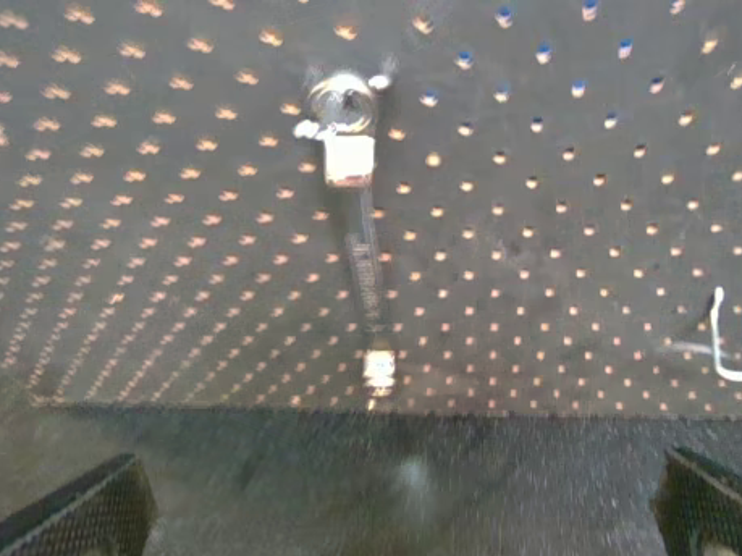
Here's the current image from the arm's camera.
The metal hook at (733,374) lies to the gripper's right.
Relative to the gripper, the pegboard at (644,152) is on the right.
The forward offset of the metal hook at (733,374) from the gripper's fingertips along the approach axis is 15.7 cm.
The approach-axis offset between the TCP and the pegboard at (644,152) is 13.4 cm.
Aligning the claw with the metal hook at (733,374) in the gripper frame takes 16.4 cm right and 8.0 cm down.
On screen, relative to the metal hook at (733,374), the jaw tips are lower.
